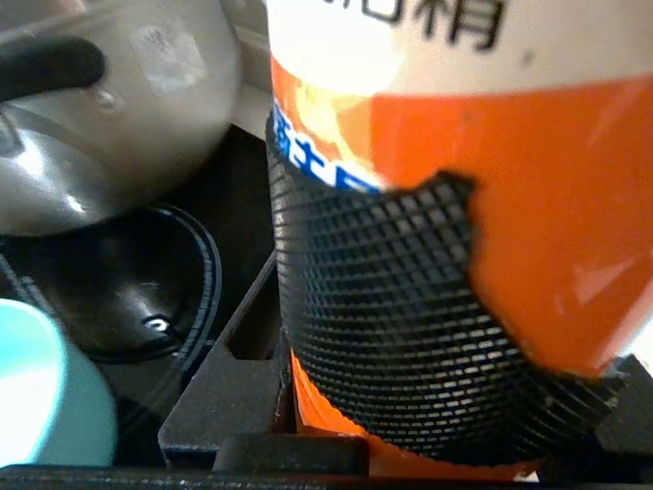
depth of the spot at pixel (19, 152) - 25.4 centimetres
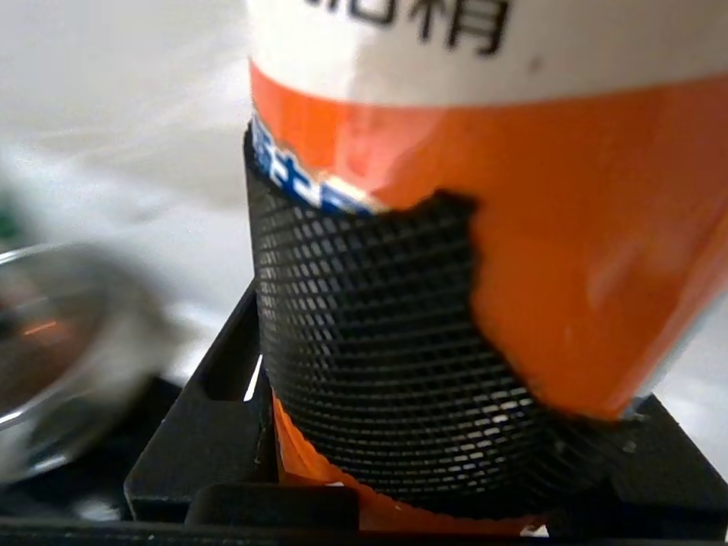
depth of the spot at pixel (169, 345) - 60.8 centimetres
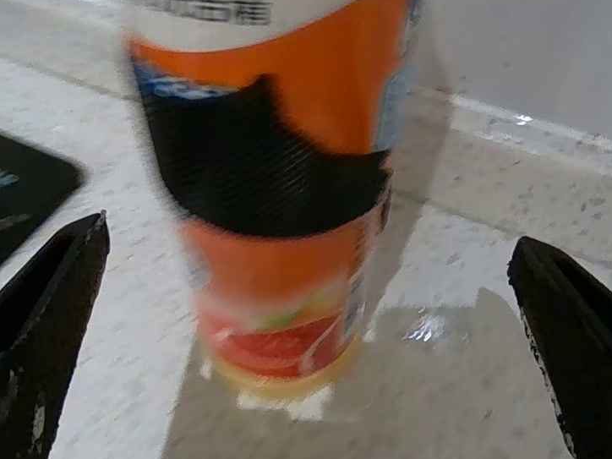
depth of the spot at pixel (70, 51) - 28.9 centimetres
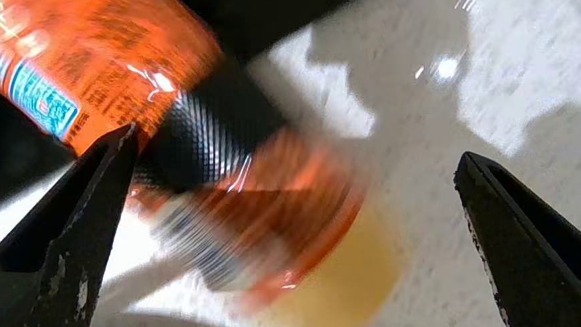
depth of the spot at pixel (391, 134) - 16.7 centimetres
